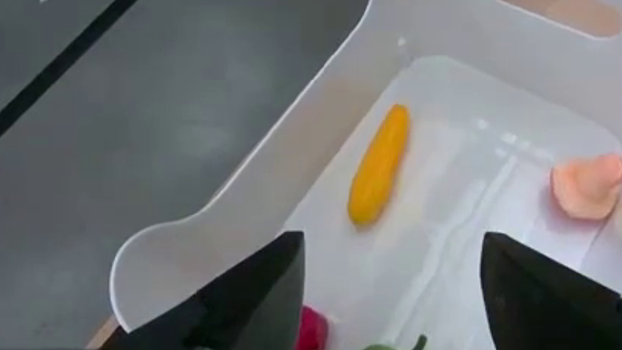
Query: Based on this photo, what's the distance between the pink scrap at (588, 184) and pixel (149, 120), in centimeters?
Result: Best guess: 125.4 cm.
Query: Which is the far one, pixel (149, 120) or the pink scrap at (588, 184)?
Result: Pixel (149, 120) is farther.
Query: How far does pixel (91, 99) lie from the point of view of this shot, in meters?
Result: Pixel (91, 99) sits about 1.399 m away.
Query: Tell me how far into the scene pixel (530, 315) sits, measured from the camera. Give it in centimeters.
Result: 8.0 cm.
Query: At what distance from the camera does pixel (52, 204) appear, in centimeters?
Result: It's 128.6 cm away.
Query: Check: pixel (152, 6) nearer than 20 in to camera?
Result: Nope.
